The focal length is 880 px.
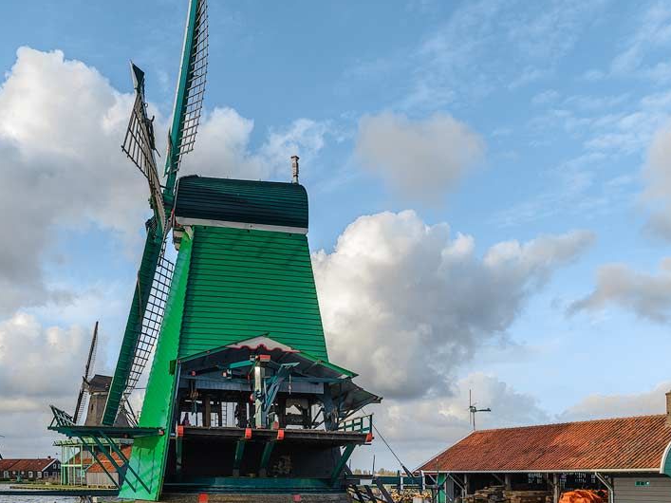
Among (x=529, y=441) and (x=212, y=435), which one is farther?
(x=529, y=441)

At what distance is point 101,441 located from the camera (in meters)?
33.7

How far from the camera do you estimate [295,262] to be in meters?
38.1

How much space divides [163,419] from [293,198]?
11.5 metres

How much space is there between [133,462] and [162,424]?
4.53 m

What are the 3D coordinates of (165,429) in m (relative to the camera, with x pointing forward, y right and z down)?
(32.18, -6.27, 6.57)

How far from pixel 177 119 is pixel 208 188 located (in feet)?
15.7

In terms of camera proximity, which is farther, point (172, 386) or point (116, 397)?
point (116, 397)

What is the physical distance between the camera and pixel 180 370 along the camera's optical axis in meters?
33.1

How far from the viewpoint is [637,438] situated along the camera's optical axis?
35.4 m

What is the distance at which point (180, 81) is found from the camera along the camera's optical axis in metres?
41.3

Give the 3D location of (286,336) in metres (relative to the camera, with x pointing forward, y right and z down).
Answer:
(36.37, -2.06, 3.53)

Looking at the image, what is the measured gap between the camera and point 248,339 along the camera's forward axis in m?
34.0

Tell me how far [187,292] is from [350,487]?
11.0 metres

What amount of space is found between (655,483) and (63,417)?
22.6m

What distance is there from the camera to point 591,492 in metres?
36.2

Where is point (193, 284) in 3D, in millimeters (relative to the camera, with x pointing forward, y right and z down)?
(35992, -5869, 1352)

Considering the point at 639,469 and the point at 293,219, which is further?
the point at 293,219

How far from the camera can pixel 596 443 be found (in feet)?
121

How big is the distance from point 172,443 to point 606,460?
16999 millimetres

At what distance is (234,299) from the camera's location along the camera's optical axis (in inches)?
1431
